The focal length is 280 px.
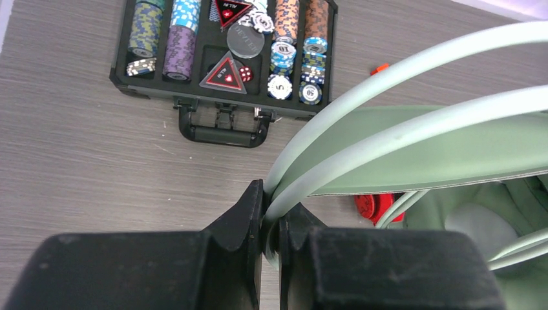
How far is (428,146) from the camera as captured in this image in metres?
0.10

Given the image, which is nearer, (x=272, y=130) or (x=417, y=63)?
(x=417, y=63)

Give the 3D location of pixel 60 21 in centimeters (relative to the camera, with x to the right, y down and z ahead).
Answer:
(-33.3, -21.1, 43.0)

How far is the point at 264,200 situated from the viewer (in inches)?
4.51

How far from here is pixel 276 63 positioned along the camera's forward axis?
0.45m

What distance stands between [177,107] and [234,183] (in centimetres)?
14.8

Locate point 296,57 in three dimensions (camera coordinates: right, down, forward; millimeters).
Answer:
(37, -159, 449)

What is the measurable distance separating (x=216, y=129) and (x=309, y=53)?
7.54 inches

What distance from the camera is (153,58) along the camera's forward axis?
1.312 feet

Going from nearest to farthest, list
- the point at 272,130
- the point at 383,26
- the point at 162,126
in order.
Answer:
the point at 162,126 < the point at 272,130 < the point at 383,26

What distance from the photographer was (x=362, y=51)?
1.766 feet

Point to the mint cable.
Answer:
[414, 63]

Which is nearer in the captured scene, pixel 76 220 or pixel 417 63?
pixel 417 63

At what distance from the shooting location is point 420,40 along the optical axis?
1.871ft

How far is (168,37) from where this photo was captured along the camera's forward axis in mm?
405

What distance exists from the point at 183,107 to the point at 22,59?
0.25 meters

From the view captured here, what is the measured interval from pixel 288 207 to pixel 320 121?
3.2cm

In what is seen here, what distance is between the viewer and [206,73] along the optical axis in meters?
0.43
